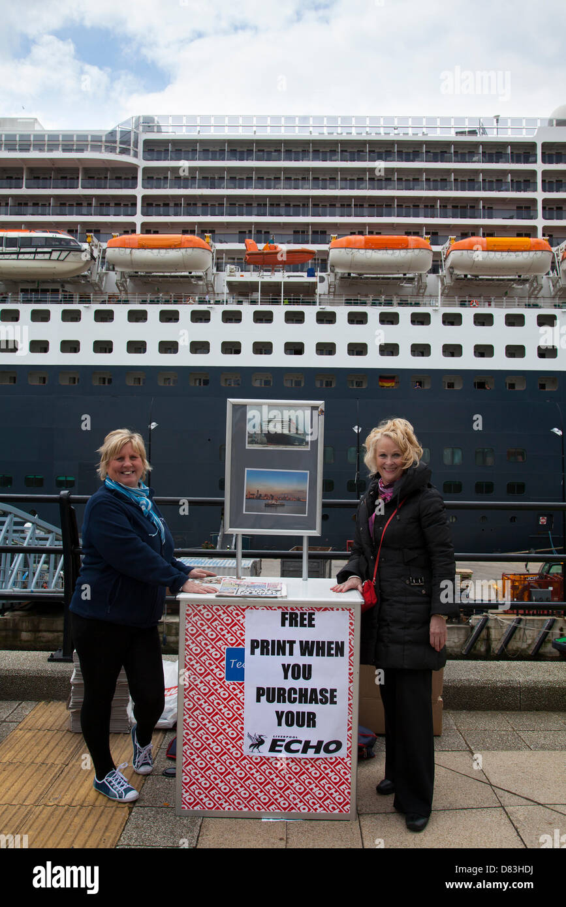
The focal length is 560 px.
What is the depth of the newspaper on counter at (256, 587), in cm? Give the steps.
Edges: (218, 587), (286, 588)
Physical size ≈ 29.3 cm
Size in pixels = sqrt((286 - 218)^2 + (588 - 587)^2) = 68 px
Distance = focal length * physical size / size in pixels = 560 * 29.3 / 68 = 241.3 cm
